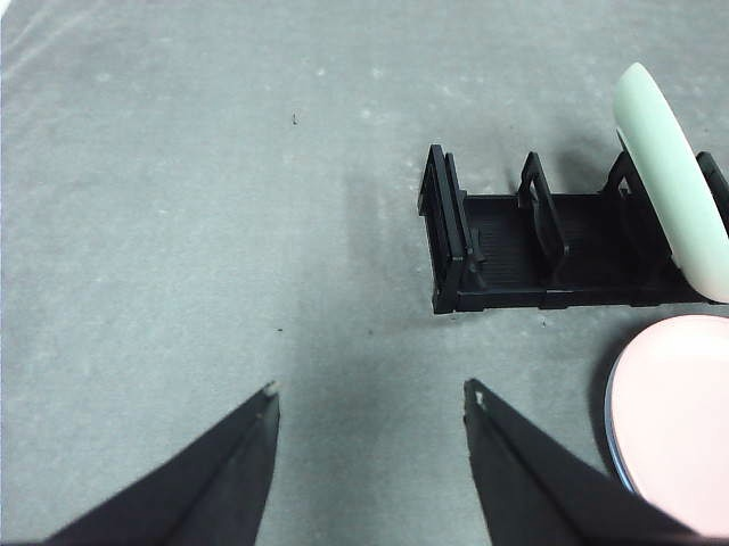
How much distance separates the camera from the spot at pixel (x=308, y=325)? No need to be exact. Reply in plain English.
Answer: Approximately 0.42 metres.
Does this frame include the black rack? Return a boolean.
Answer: True
